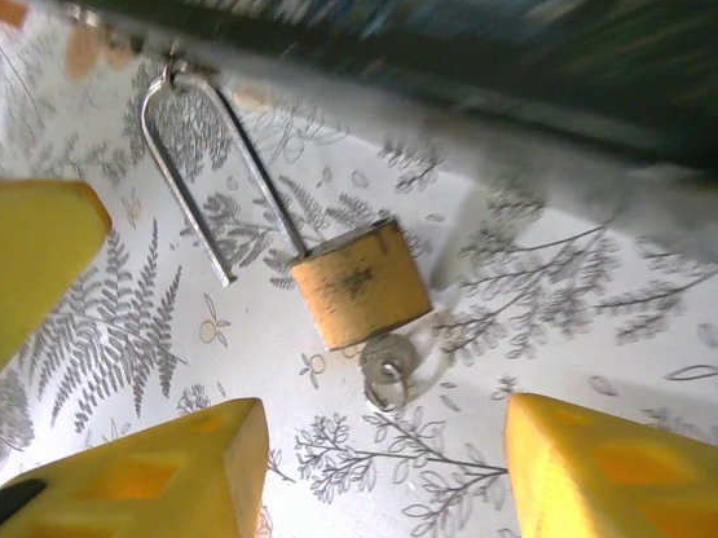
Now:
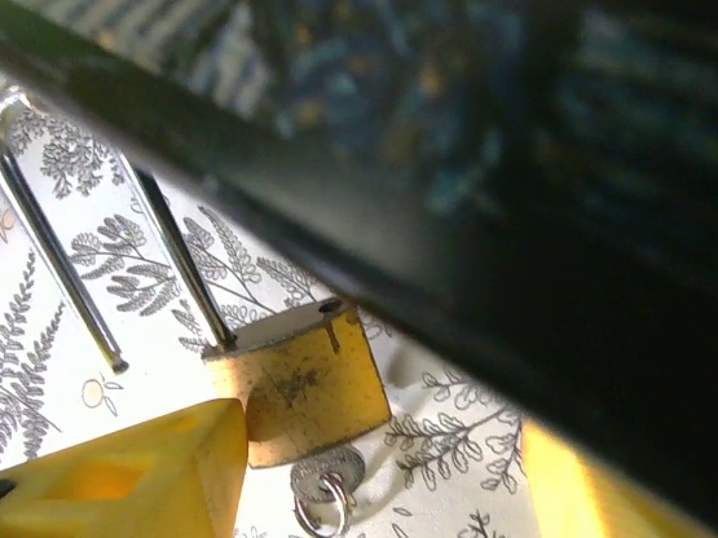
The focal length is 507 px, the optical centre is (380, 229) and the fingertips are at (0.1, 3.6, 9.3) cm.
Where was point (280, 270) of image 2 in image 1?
[342, 216]
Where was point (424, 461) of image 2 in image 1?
[462, 344]
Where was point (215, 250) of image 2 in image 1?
[293, 208]
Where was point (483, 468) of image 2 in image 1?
[507, 343]
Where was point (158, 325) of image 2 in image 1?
[253, 272]
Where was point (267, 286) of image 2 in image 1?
[333, 229]
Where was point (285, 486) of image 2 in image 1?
[356, 370]
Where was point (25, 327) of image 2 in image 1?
[153, 290]
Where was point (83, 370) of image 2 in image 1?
[200, 315]
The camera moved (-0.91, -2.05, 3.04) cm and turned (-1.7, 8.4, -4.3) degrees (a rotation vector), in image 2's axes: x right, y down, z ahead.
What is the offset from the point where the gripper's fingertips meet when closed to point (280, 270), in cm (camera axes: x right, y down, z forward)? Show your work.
Match in image 1: (342, 216)
Lens distortion: small
Without the rotation = (342, 216) rotated by (1.7, -8.4, 4.3) degrees = (268, 195)
Shift in y = 195 - 270 = -75 px
Pixels from centre = 195 - 229 = -34 px
Depth = (focal length · move down - pixels from centre · move ahead) / shift = (507 · (-2.05) - (-34) · 3.04) / (-75) = (-1039.35 - (-103.36)) / (-75) = -935.99 / (-75) = 12.5 cm
Right of the camera = (x - centre x) · depth / focal length = (280 - 380) · 12.5 / 507 = -2.5 cm
Down from the camera = (y - centre y) · depth / focal length = (270 - 229) · 12.5 / 507 = 1.0 cm
From the fingertips = (right, down, depth) - fingertips = (-2.5, 1.0, 12.5) - (0.1, 3.6, 9.3) = (-2.6, -2.6, 3.2) cm
Between the fingers? no
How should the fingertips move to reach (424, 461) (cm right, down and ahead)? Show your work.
Match in image 1: (462, 344)
Lens distortion: small
Without the rotation = (462, 344) rotated by (1.7, -8.4, 4.3) degrees = (379, 330)
Shift in y = 330 - 461 = -131 px
Pixels from centre = 330 - 229 = 101 px
Depth = (focal length · move down - pixels from centre · move ahead) / shift = (507 · (-2.05) - 101 · 3.04) / (-131) = (-1039.35 - 307.04) / (-131) = -1346.39 / (-131) = 10.3 cm
Right of the camera = (x - centre x) · depth / focal length = (424 - 380) · 10.3 / 507 = 0.9 cm
Down from the camera = (y - centre y) · depth / focal length = (461 - 229) · 10.3 / 507 = 4.7 cm
From the fingertips = (right, down, depth) - fingertips = (0.9, 4.7, 10.3) - (0.1, 3.6, 9.3) = (0.8, 1.1, 1.0) cm
Between the fingers? maybe
